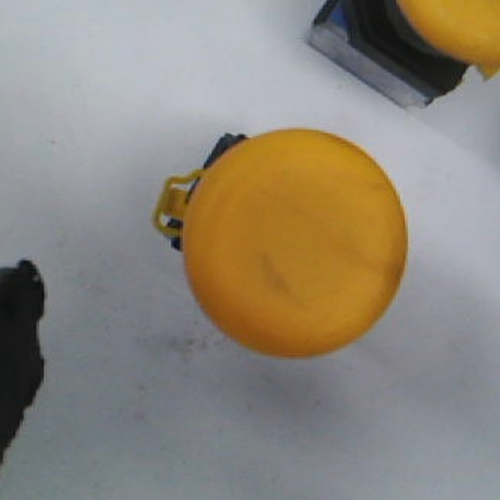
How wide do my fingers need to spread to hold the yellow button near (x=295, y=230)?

Close to 1.5 in.

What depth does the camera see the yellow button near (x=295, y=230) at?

Roughly 4.9 in from the viewpoint.

